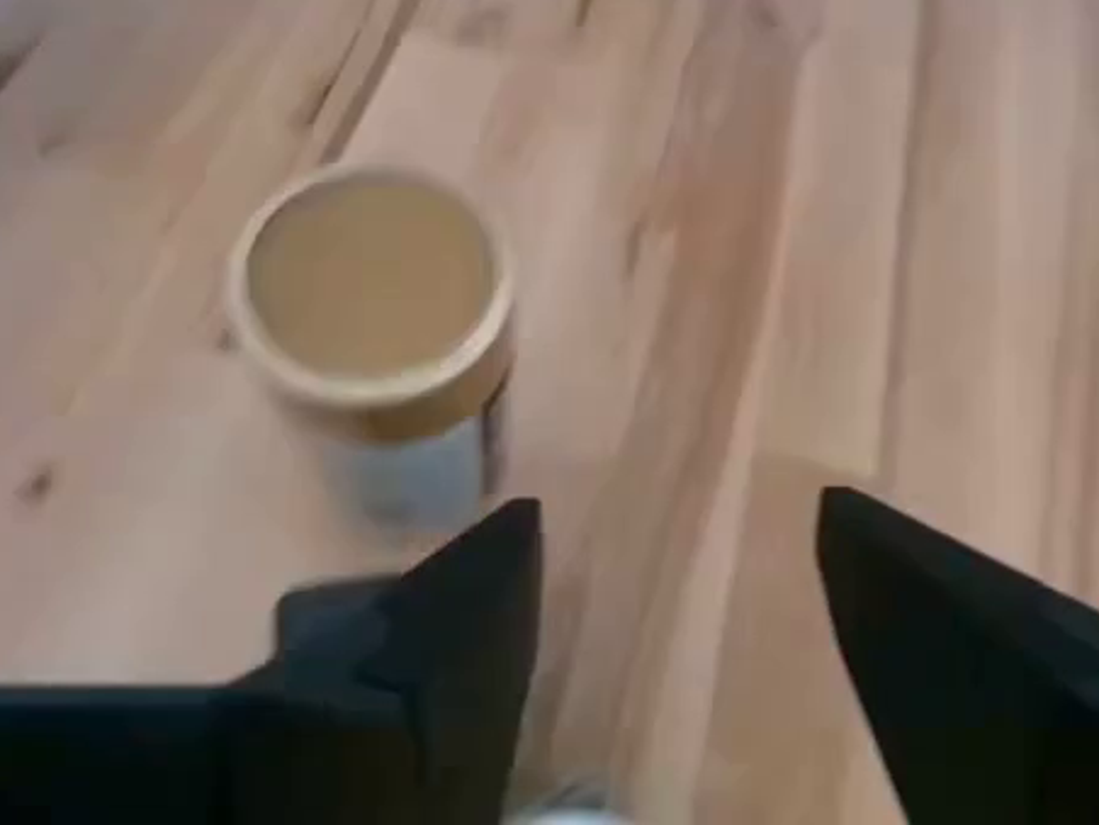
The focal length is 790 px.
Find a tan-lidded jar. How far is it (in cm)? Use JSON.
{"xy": [370, 288], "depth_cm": 16.2}
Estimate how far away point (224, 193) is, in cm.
29.4
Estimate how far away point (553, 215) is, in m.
0.31
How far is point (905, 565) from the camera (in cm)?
8.1
